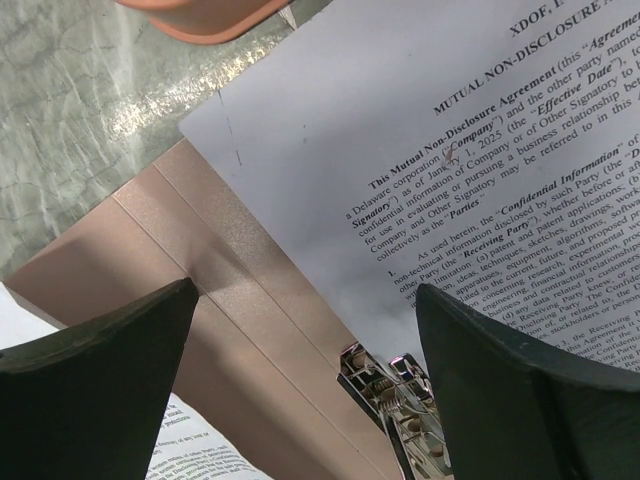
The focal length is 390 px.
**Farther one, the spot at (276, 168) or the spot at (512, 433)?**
the spot at (276, 168)

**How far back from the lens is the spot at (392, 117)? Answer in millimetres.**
122 millimeters

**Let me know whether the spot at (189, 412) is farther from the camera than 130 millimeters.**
yes

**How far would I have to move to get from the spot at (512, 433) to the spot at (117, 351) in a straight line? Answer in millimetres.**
89 millimeters

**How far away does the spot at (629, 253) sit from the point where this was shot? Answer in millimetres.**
142 millimeters

